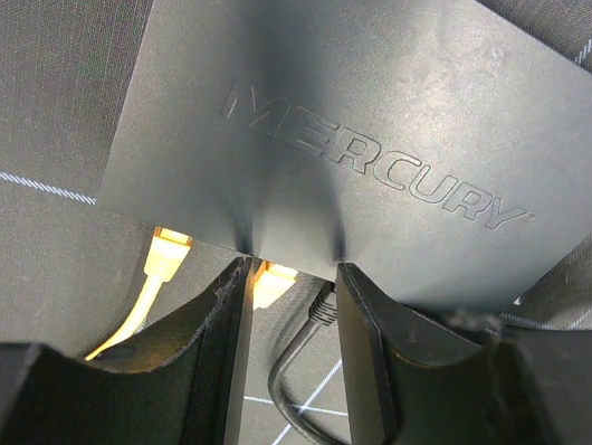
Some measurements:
Quick one: depth of point (460, 86)? 11.7cm
Does the camera see point (20, 268) at a greater distance than point (368, 202)? (yes/no) yes
Using depth, how far is point (307, 13) from point (256, 287)? 9.7cm
Which of these is closer to the viewer: point (256, 287) or point (350, 39)? point (350, 39)
Find the depth of point (307, 13). 10.4cm
How far is point (464, 51) from where the picture was taken? 11.2cm
